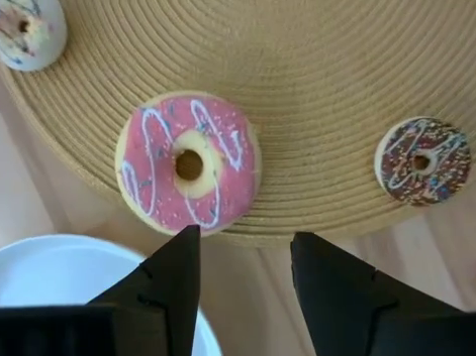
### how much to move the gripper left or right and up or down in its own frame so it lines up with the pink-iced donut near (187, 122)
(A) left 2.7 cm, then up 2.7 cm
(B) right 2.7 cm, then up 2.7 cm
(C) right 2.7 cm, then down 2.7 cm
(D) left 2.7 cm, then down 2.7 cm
(A)

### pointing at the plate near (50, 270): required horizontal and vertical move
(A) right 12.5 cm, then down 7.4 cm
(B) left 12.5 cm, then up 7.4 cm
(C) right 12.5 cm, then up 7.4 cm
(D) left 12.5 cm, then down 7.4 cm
(D)

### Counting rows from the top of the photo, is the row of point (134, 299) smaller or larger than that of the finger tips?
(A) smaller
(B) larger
(B)

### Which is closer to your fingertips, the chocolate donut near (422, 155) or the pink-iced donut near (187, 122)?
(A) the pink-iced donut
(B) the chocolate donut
(A)

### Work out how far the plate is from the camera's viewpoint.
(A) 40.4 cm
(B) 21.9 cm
(B)

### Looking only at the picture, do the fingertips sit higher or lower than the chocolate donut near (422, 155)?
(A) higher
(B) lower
(B)

